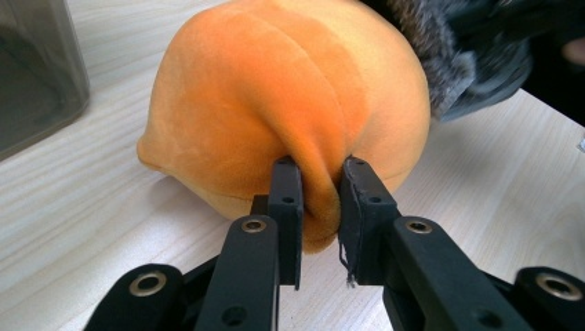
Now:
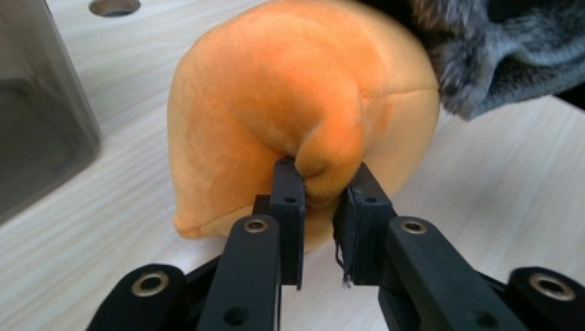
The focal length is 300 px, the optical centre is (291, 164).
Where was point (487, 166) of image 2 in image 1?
[472, 151]
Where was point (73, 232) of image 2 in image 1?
[60, 185]
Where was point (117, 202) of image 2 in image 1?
[108, 158]
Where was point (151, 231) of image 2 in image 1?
[144, 189]
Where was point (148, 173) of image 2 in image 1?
[141, 132]
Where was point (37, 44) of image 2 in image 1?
out of view
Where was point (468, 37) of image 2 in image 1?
moved
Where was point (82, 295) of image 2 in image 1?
[70, 248]
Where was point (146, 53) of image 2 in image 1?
[139, 13]
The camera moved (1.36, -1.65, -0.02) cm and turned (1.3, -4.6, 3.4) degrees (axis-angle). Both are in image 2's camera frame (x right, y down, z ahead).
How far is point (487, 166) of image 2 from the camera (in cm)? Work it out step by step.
Match in image 1: (472, 151)
Lens distortion: small
Without the rotation = (472, 151) rotated by (-1.3, 4.6, -3.4) degrees = (505, 145)
Parallax in y = 145 - 166 = -21 px
Pixels from centre = 145 - 164 = -19 px
Depth = (focal length · move down - pixels from centre · move ahead) / parallax = (300 · (-1.65) - (-19) · (-0.02)) / (-21) = (-495 - 0.38) / (-21) = -495.38 / (-21) = 23.6 cm
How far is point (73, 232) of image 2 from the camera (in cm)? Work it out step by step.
Match in image 1: (60, 185)
Lens distortion: small
Without the rotation = (60, 185) rotated by (-1.3, 4.6, -3.4) degrees = (97, 203)
Parallax in y = 203 - 232 = -29 px
Pixels from centre = 203 - 164 = 39 px
Depth = (focal length · move down - pixels from centre · move ahead) / parallax = (300 · (-1.65) - 39 · (-0.02)) / (-29) = (-495 - (-0.78)) / (-29) = -494.22 / (-29) = 17.0 cm
